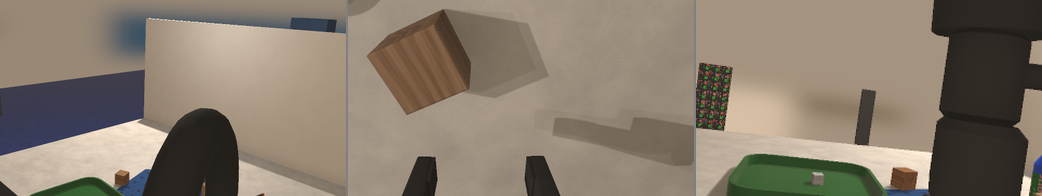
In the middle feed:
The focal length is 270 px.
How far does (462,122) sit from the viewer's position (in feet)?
0.651

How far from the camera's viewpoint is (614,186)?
9.84 inches

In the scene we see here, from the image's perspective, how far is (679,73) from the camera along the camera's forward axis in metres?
0.202

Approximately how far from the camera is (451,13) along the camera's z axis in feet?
0.521

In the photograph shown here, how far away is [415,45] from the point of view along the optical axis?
0.416ft

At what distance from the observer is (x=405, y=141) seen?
20.0cm

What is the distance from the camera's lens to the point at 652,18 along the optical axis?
7.07 inches

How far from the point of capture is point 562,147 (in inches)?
8.73
